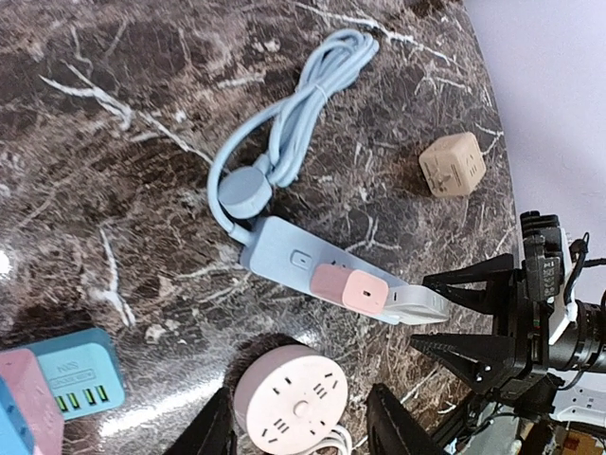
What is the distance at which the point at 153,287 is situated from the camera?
8.46 inches

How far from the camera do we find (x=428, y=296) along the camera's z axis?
248 mm

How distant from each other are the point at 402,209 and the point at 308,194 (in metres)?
0.124

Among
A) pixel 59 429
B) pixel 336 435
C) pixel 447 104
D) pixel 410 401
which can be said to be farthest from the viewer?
pixel 447 104

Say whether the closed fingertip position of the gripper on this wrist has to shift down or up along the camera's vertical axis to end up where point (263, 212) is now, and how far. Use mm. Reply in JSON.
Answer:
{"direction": "up", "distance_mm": 66}

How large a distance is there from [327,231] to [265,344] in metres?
0.113

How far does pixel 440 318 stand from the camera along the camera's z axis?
26.5cm

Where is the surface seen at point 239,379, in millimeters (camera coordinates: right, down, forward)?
(-47, 126, 248)

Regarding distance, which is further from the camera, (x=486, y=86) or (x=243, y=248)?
(x=486, y=86)

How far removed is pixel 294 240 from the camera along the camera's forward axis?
0.791 feet

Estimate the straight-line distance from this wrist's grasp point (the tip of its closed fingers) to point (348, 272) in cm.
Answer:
13.1

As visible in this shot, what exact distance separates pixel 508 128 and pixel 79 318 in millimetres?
712

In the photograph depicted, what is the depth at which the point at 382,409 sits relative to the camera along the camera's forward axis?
0.249 ft

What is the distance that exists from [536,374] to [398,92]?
315 mm

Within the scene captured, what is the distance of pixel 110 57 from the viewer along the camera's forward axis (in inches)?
7.51

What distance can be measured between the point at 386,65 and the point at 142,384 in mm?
396

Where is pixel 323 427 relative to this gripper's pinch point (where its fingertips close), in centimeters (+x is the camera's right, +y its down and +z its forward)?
(2.3, 12.7, 16.6)

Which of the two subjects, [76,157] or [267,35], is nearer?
[76,157]

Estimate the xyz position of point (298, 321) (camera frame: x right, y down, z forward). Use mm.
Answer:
(3, 81, 277)

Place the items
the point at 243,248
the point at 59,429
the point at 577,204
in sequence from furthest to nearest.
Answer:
the point at 577,204 → the point at 243,248 → the point at 59,429

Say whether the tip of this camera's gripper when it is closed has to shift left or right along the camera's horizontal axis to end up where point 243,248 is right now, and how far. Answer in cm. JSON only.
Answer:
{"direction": "left", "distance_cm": 4.1}

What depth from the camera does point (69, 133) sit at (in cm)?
18.1

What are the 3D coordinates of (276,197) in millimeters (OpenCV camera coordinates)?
(-15, -25, 264)

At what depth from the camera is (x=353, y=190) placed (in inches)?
12.01

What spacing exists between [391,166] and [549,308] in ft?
0.697

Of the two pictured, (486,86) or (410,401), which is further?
(486,86)

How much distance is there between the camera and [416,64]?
0.361 metres
